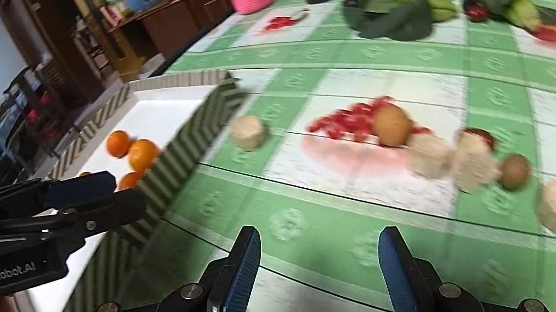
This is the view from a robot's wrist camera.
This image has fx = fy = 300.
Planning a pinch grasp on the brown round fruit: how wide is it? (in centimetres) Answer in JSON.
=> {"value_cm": 2.6}
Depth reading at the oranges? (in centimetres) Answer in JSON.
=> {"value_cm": 23.9}
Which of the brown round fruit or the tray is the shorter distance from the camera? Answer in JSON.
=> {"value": "brown round fruit"}
